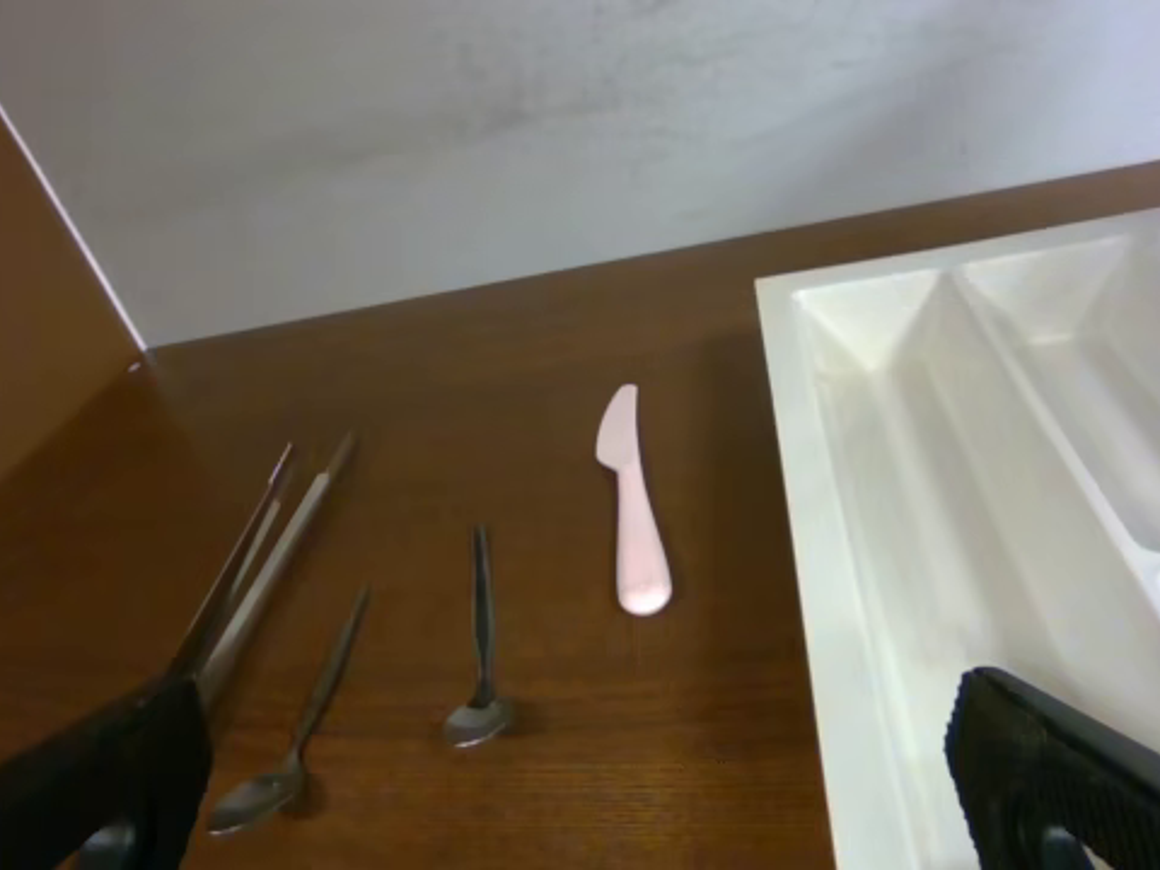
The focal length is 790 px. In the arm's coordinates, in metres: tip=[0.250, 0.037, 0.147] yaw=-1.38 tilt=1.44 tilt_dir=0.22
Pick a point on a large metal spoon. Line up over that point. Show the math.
Large metal spoon: pixel (274, 789)
Where the gripper would land: below the picture
Offset right in the picture ≈ -0.152 m
Offset up in the picture ≈ 0.103 m
Picture right, in the arm's axes = (cos(yaw), sin(yaw)) = (cos(-1.38), sin(-1.38)) = (0.190, -0.982)
Picture up, in the arm's axes = (-sin(yaw), cos(yaw)) = (0.982, 0.190)
Move = offset right × picture right + offset up × picture up = -0.152 × (0.190, -0.982) + 0.103 × (0.982, 0.190) = (0.072, 0.169) m
New position = tip + move = (0.250, 0.037) + (0.072, 0.169) = (0.322, 0.206) m
Length of the move = √(0.072² + 0.169²) = 0.184 m
Lined up to begin with (within 0.02 m)? 0.184 ≥ 0.02, so no
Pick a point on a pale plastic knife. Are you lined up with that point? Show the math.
Pale plastic knife: pixel (644, 583)
Where the gripper would land: below the picture
Offset right in the picture ≈ -0.011 m
Offset up in the picture ≈ 0.169 m
Picture right, in the arm's axes = (cos(yaw), sin(yaw)) = (cos(-1.38), sin(-1.38)) = (0.190, -0.982)
Picture up, in the arm's axes = (-sin(yaw), cos(yaw)) = (0.982, 0.190)
Move = offset right × picture right + offset up × picture up = -0.011 × (0.190, -0.982) + 0.169 × (0.982, 0.190) = (0.164, 0.043) m
New position = tip + move = (0.250, 0.037) + (0.164, 0.043) = (0.414, 0.080) m
Length of the move = √(0.164² + 0.043²) = 0.170 m
Lined up (within 0.02 m)? 0.170 ≥ 0.02, so no
